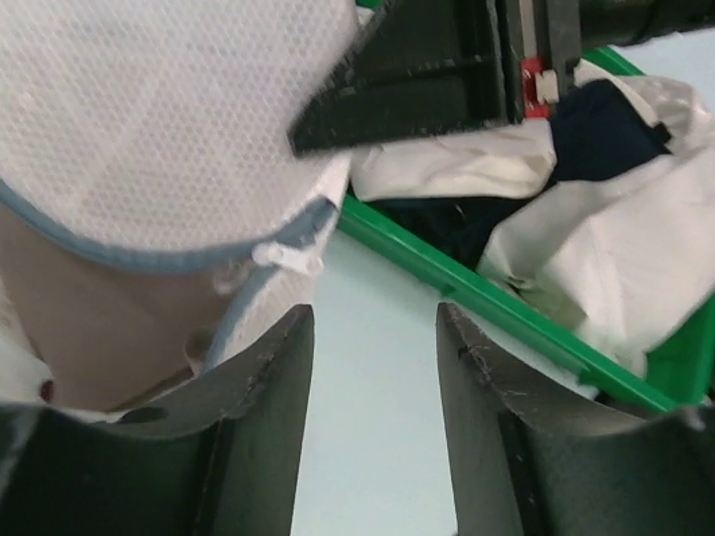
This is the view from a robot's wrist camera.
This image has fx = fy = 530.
[request] Taking depth into account, what's the distance between the point at (150, 156) and the point at (647, 127)? Tell me briefly.
[reply] Just about 33.7 centimetres.
[request] Measured from the camera, is the point at (150, 156) farther than the point at (559, 11)? Return a boolean.
[reply] true
[request] Compute the depth of the point at (647, 127) in camera coordinates. Tell me briefly.
[reply] Estimated at 36.3 centimetres.
[request] Tell me how far it is between the point at (354, 221) and the point at (559, 11). Tell me briefly.
[reply] Just about 17.9 centimetres.
